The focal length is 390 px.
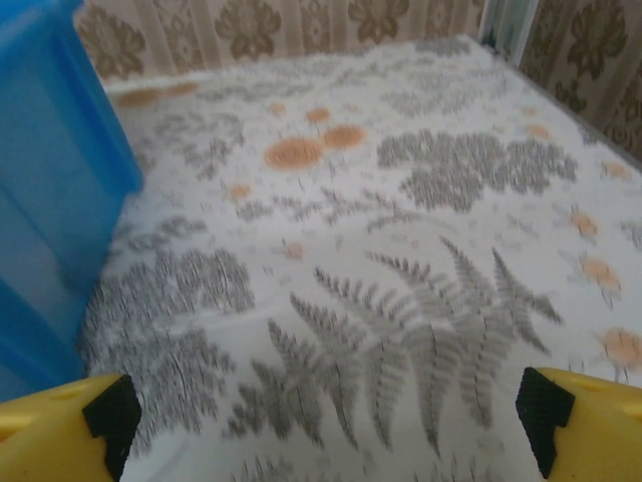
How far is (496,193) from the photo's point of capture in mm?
242

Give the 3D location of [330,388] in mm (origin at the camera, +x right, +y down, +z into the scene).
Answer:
(3, 62, 164)

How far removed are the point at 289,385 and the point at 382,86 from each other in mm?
275

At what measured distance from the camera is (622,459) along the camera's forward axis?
0.064m

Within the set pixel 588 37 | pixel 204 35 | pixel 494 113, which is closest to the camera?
pixel 494 113

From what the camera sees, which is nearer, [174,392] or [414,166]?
[174,392]

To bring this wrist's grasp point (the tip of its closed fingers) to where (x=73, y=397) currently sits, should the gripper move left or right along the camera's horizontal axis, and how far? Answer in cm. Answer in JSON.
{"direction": "left", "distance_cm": 5.1}

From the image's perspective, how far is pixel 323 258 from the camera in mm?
214

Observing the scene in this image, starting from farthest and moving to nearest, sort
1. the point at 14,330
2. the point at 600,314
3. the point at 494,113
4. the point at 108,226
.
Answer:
the point at 494,113
the point at 108,226
the point at 600,314
the point at 14,330

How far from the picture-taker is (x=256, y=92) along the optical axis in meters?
0.352

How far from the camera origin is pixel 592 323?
7.00 inches

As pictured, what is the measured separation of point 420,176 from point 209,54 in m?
0.294

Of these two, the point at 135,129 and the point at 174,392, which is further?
the point at 135,129

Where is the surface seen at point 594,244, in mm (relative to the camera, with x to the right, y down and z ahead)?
(146, 2, 209)

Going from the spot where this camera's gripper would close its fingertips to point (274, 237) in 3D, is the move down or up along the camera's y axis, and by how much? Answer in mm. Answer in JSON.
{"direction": "up", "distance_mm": 37}

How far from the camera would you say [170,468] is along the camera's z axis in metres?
0.147

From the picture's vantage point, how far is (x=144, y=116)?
0.334m

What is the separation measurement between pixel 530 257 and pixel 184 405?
0.601ft

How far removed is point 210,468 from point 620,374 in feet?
0.557

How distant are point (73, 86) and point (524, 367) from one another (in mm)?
254

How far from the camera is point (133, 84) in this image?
0.381 m

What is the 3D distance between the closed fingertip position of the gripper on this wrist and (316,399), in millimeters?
75

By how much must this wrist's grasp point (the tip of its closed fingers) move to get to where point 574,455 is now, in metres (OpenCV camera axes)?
(0.048, 0.006, -0.018)

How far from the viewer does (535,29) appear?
0.423 meters

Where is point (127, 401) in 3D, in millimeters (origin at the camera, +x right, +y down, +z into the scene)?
(-45, 37, 89)

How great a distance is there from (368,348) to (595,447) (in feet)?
0.363

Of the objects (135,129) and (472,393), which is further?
(135,129)
